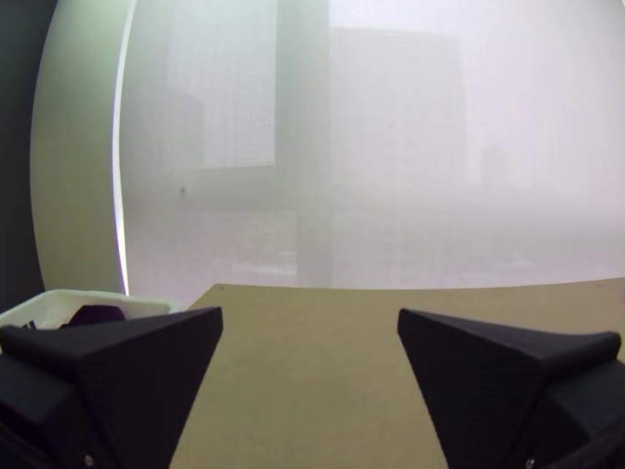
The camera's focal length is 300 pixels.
Input: So is pixel (182, 132) further from the camera than 1.1 meters, would you say? True or false?
Output: false
Input: Estimate the camera's range to pixel (308, 134). No need to be exact.
Output: Estimated at 0.63 meters.
Input: Is pixel (253, 108) nearer the camera than pixel (184, 354) is? True or false?
Output: false
Input: How far is pixel (253, 108) located from pixel (182, 132)? No need to be exact.
Output: 0.19 meters
Input: Verify: pixel (260, 313) has smaller depth from the camera than pixel (507, 274). True or false?
Output: true
Input: What's the camera's distance to pixel (318, 57)? No need to be exact.
Output: I'd say 0.59 meters.
Input: What's the straight distance from pixel (507, 274) over to pixel (184, 354)? No need to be exact.
Output: Roughly 0.78 meters.
Input: Pixel (318, 57) from pixel (308, 134), distance? No need to be exact.
Output: They're about 0.18 meters apart.
